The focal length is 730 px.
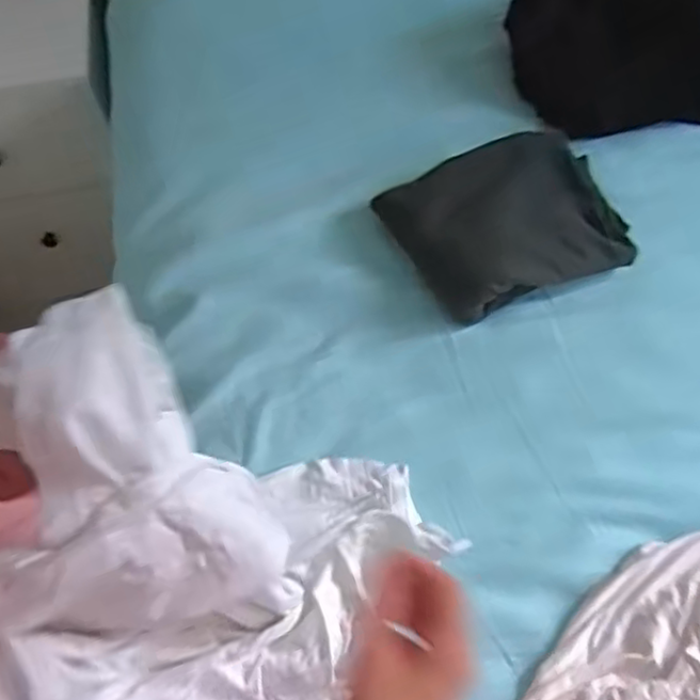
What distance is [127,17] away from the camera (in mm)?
1159

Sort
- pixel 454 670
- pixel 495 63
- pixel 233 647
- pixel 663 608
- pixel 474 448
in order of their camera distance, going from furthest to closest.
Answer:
pixel 495 63
pixel 474 448
pixel 663 608
pixel 233 647
pixel 454 670

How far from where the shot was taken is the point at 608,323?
83.9cm

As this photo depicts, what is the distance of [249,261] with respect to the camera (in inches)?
35.14

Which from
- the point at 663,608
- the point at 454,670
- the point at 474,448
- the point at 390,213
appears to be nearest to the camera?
the point at 454,670

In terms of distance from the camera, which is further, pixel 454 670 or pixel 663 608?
pixel 663 608

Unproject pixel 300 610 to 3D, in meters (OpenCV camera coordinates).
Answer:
(-0.040, 0.214, 0.593)

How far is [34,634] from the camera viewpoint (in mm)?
418

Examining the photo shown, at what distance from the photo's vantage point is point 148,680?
1.885ft

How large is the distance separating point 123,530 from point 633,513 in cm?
52.7

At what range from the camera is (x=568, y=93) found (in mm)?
995

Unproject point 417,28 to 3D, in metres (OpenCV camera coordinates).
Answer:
(0.106, -0.492, 1.145)

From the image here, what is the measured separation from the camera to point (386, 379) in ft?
2.667

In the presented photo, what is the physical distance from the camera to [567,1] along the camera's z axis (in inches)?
39.64

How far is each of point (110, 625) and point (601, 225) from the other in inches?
26.31

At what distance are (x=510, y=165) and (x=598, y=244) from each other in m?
0.138

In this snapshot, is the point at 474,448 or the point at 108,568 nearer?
the point at 108,568

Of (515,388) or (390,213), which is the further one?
(390,213)

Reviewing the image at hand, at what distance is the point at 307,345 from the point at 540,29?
56.4 centimetres

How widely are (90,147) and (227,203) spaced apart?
370 millimetres

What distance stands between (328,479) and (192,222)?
0.403 m

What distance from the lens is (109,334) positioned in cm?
39.6

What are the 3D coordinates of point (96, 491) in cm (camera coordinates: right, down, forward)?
(-13.0, 7.4, 38.7)
